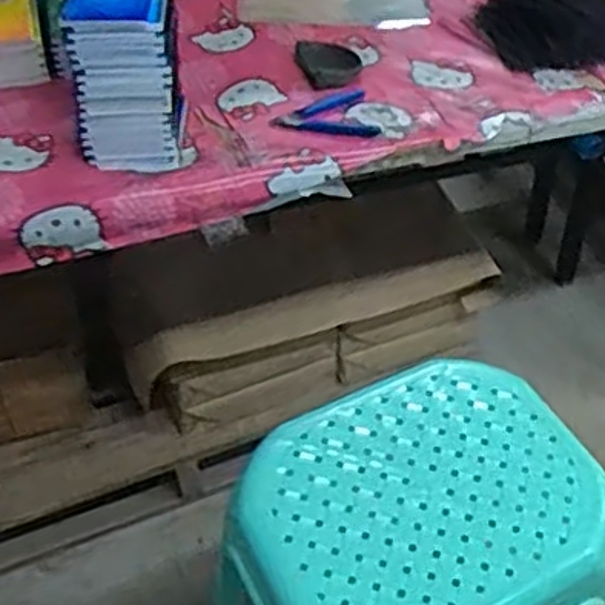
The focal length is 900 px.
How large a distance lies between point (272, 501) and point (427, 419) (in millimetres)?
187

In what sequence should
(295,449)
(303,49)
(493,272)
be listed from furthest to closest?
(493,272) → (303,49) → (295,449)

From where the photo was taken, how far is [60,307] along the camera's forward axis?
1719 millimetres

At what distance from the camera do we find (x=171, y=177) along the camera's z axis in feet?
3.425

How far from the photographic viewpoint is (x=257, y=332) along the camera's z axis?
1504mm

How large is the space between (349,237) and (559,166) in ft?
2.406

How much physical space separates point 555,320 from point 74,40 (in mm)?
1392

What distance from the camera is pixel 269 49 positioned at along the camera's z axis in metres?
1.248

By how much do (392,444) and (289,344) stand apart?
0.607 m

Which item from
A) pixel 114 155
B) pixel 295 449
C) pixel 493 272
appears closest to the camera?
pixel 295 449

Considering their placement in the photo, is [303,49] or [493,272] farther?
[493,272]

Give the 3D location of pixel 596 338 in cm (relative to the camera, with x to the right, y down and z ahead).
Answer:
(64.8, 8.0, 195.9)

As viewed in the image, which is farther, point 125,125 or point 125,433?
point 125,433

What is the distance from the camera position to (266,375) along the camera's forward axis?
161.6 centimetres

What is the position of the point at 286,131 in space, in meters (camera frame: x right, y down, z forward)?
(-0.020, -0.212, 1.111)

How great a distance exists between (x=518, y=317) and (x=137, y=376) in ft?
3.075

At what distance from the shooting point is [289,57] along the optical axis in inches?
48.13

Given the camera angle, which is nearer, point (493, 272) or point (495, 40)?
point (495, 40)

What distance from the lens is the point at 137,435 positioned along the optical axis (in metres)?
1.670

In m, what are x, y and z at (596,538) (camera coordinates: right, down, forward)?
(0.282, 0.224, 0.871)

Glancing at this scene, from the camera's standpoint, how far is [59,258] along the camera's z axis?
41.88 inches

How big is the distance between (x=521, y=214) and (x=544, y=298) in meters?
0.361

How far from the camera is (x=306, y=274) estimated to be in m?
1.775
